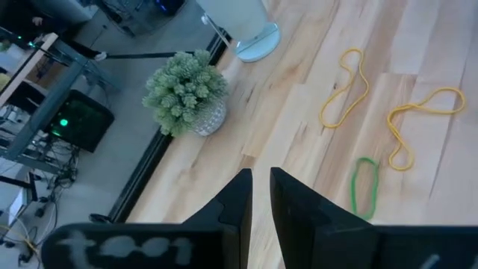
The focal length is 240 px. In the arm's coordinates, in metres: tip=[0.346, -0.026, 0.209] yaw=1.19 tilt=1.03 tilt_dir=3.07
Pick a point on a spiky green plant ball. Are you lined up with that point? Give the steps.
Spiky green plant ball: pixel (187, 85)
Going straight down, the gripper lands at: (341, 253)
Error right in the picture ≈ -0.163 m
Error up in the picture ≈ 0.240 m
Picture right, in the arm's axes = (cos(yaw), sin(yaw)) = (cos(1.19), sin(1.19)) = (0.372, 0.928)
Picture up, in the arm's axes = (-sin(yaw), cos(yaw)) = (-0.928, 0.372)
Move = error right × picture right + error up × picture up = -0.163 × (0.372, 0.928) + 0.240 × (-0.928, 0.372) = (-0.283, -0.062) m
New position = tip + move = (0.346, -0.026) + (-0.283, -0.062) = (0.063, -0.088) m
Length of the move = √((-0.283)² + (-0.062)²) = 0.290 m
Lined up (within 0.02 m)? 0.290 ≥ 0.02, so no
